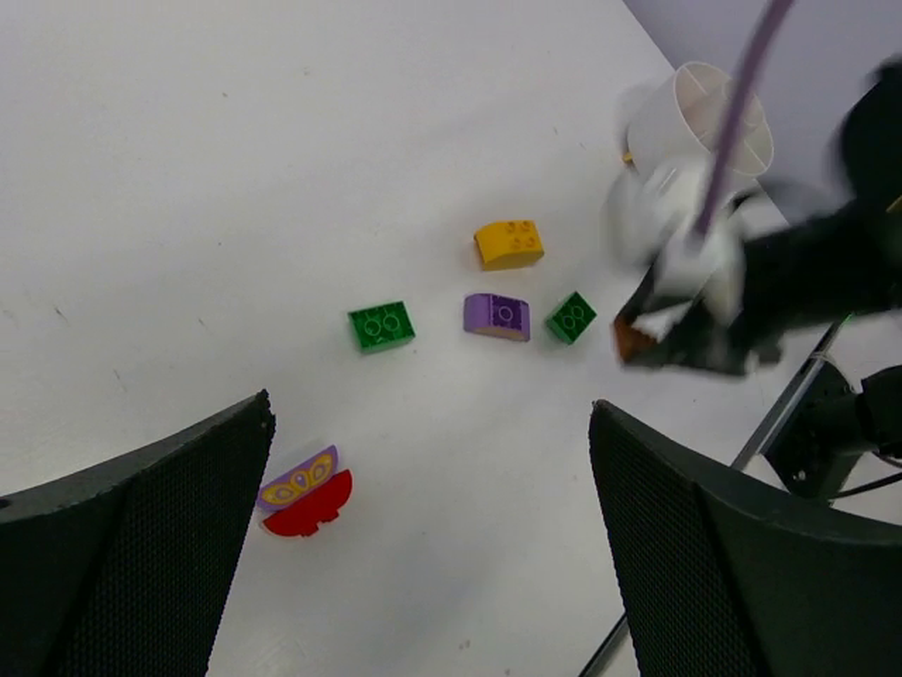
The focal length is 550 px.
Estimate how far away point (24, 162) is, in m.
0.376
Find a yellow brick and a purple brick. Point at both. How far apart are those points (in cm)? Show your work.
Yellow brick: pixel (505, 243), depth ~ 48.7 cm
Purple brick: pixel (489, 313), depth ~ 47.4 cm
Gap across the image ~ 6.5 cm
Depth gap = 48.7 - 47.4 = 1.3 cm
Distance = sqrt(gap across the image**2 + depth gap**2) = sqrt(6.5**2 + 1.3**2) = 6.6 cm
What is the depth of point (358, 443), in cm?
41.2
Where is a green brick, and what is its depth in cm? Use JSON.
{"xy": [384, 327], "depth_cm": 42.9}
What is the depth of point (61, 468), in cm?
33.1
